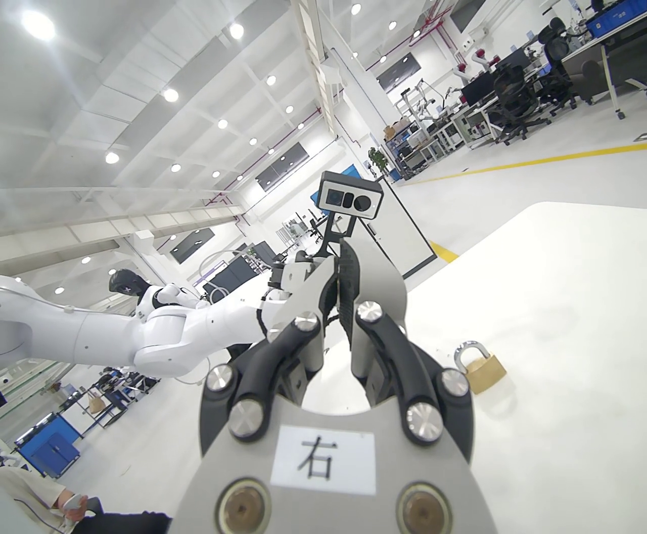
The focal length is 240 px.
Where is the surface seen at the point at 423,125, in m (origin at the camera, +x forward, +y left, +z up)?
(5.179, -2.050, 2.704)

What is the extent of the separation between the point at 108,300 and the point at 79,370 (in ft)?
4.29

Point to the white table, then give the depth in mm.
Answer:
(556, 284), 309 mm

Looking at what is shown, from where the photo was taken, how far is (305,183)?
231.04 inches

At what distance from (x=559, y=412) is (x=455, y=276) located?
307 mm

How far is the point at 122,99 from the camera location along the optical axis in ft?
9.23

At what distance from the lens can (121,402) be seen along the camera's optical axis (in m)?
3.83

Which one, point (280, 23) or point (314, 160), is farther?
point (314, 160)

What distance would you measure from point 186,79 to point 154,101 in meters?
0.53

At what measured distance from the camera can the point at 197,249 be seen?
5.69 m

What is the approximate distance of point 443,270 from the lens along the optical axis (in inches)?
20.88

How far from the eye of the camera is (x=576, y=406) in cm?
19.1

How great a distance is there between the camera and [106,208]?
4033mm

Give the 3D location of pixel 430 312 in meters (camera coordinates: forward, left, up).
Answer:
(0.447, -0.191, -0.114)

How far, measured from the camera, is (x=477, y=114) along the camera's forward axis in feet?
13.15

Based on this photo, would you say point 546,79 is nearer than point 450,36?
Yes

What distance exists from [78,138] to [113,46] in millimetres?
1309

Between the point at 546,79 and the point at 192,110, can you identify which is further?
the point at 192,110
